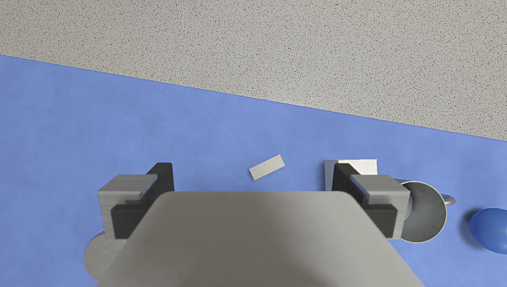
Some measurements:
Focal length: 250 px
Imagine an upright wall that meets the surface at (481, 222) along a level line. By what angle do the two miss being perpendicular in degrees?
78
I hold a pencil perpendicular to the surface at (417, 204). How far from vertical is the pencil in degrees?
89
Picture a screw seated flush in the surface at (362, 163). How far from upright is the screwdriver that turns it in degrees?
0
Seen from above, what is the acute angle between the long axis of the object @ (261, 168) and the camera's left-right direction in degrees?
26
